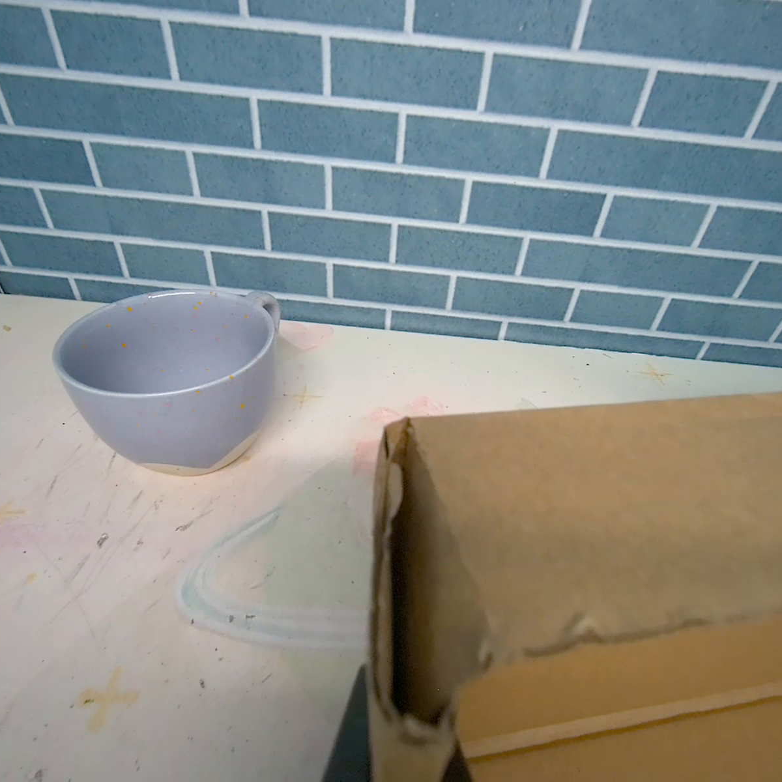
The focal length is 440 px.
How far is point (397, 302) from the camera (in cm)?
46.3
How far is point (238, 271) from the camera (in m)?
0.456
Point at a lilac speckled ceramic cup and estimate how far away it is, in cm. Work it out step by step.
Position in the image: (162, 362)
Opposite edges: (160, 470), (168, 291)
Span in the image = sqrt((168 - 160)^2 + (470 - 291)^2) = 179 px
Physical span ≈ 12.3 cm
Depth = focal length * physical span / span in the image = 440 * 12.3 / 179 = 30.2 cm
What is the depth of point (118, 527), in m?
0.247
